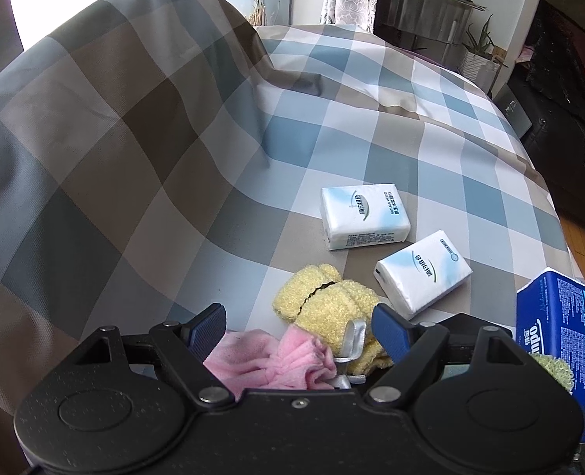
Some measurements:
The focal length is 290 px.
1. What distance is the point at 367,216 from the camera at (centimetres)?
23.8
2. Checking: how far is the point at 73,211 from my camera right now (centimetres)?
12.5
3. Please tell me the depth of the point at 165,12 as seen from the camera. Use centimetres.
17.6
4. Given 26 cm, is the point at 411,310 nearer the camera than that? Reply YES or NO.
YES
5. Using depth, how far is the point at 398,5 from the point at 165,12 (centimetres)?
65.5
